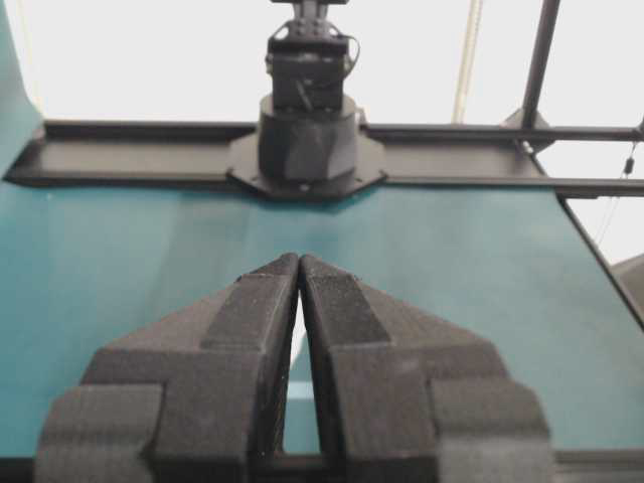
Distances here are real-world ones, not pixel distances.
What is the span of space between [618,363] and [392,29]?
2.179 ft

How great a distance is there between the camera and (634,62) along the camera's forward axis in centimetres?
94.2

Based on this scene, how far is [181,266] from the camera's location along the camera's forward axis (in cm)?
54.7

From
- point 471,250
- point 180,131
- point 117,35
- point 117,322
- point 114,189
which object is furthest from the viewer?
point 117,35

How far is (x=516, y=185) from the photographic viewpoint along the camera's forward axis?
690mm

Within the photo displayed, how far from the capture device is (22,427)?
0.384 m

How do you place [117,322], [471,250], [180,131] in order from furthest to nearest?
[180,131] → [471,250] → [117,322]

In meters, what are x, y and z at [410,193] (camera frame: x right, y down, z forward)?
(0.110, -0.047, 0.678)

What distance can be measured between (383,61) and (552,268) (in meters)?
0.540

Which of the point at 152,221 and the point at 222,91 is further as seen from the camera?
the point at 222,91

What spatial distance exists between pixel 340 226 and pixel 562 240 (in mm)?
207

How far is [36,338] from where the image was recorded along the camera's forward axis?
46.1 centimetres

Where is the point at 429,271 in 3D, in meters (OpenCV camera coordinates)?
(0.104, 0.028, 0.541)

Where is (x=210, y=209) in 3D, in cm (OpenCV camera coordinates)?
(-9.6, -2.8, 64.2)

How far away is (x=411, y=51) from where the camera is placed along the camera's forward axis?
0.981 metres

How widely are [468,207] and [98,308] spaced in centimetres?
37.1

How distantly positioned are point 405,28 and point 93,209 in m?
0.562

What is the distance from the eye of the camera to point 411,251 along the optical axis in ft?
1.872

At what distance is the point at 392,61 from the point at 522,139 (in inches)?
10.68

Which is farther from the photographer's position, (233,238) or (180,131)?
(180,131)

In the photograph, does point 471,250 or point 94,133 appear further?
point 94,133

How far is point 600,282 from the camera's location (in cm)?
52.9

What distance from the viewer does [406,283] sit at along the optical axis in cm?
52.4
